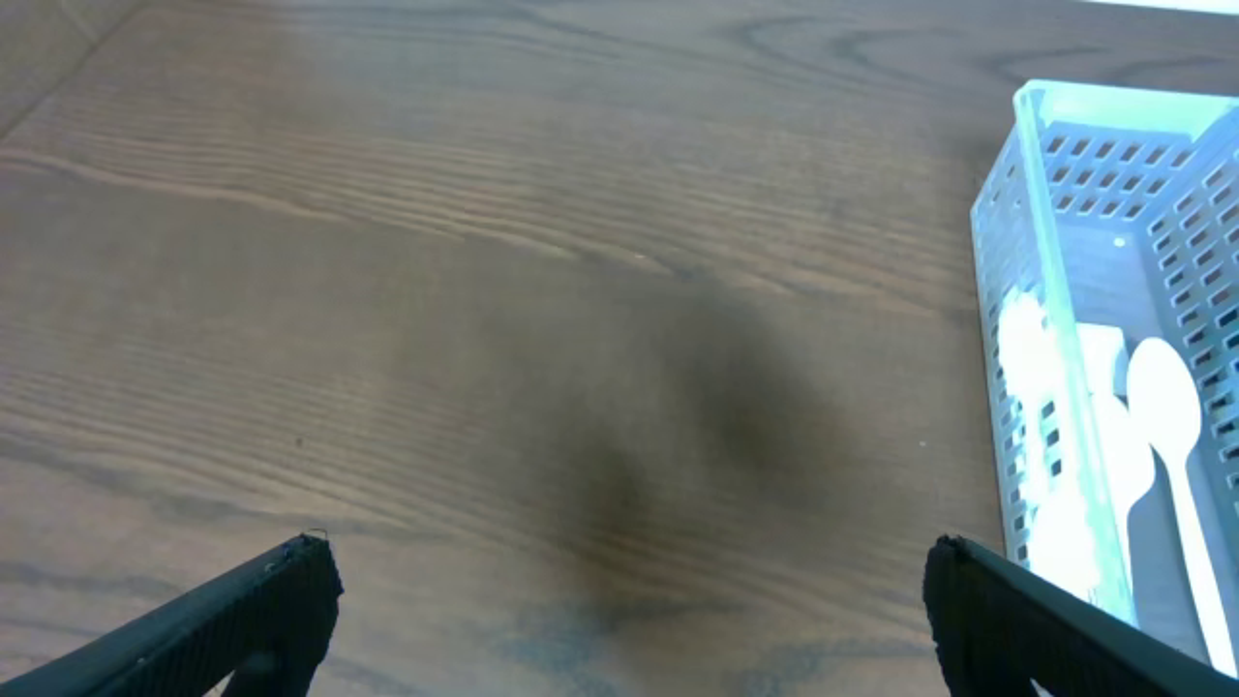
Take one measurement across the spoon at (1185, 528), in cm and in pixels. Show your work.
Actual span: about 14.7 cm
Opposite edges: (1154, 339), (1204, 641)
Apparent span = sqrt((1204 - 1154)^2 + (641 - 339)^2) = 306 px
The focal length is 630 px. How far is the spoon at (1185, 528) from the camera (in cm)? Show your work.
Distance from the camera = focal length * actual span / apparent span = 630 * 14.7 / 306 = 30.3 cm
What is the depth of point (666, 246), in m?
0.397
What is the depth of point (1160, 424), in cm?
31.8
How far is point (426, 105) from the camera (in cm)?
47.1
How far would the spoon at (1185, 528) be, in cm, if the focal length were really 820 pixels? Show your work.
Distance from the camera = focal length * actual span / apparent span = 820 * 14.7 / 306 = 39.4 cm
